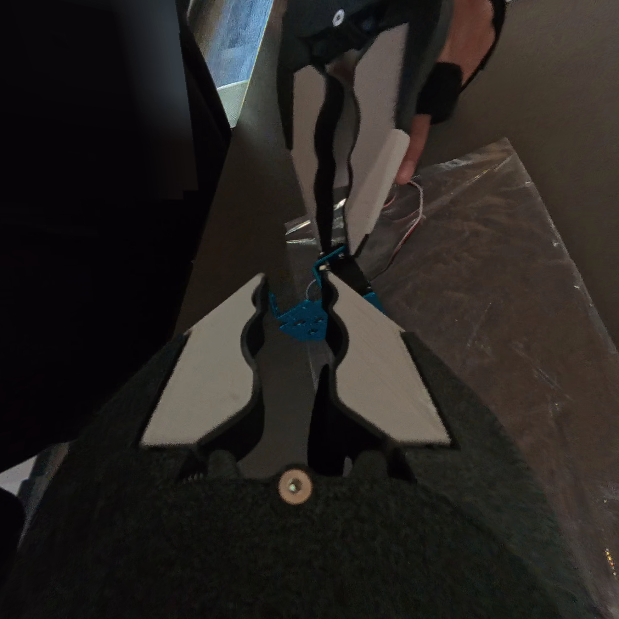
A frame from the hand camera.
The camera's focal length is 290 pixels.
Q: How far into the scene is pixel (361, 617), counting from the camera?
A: 1.5 inches
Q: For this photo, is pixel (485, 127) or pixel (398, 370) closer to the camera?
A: pixel (398, 370)
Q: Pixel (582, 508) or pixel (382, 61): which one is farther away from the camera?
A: pixel (582, 508)
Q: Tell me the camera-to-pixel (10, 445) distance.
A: 7.9 inches
